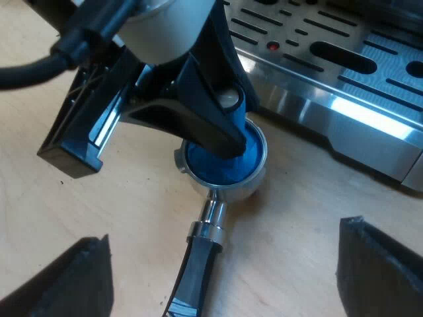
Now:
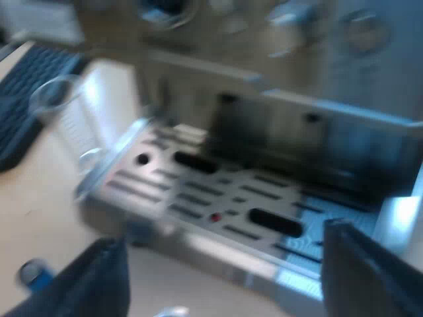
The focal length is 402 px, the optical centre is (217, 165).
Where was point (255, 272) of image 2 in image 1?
[313, 103]
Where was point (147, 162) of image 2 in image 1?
out of view
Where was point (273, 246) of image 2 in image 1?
[337, 78]
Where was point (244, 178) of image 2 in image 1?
[306, 12]
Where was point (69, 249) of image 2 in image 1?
hidden
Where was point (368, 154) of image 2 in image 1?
out of view
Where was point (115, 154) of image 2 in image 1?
out of view
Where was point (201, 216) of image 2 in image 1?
[256, 43]
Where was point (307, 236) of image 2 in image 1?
[377, 74]
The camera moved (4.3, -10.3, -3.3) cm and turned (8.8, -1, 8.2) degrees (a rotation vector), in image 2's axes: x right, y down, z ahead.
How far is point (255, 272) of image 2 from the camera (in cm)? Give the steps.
Match in image 1: (313, 103)
Lens distortion: small
Without the rotation = (313, 103) rotated by (-8.8, 1, -8.2) degrees = (314, 152)
Parallax in y = 152 − 272 = -120 px
Pixels from centre = 152 − 165 = -13 px
Depth = (focal length × move down − pixels from centre × move ahead) ÷ parallax = (402 × (-10.3) − (-13) × (-3.3)) ÷ (-120) = (-4140.6 − 42.9) ÷ (-120) = -4183.5 ÷ (-120) = 34.9 cm
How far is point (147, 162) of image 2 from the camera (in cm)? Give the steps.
Match in image 1: out of view, so can't triangulate
Depth ≈ 44.3 cm
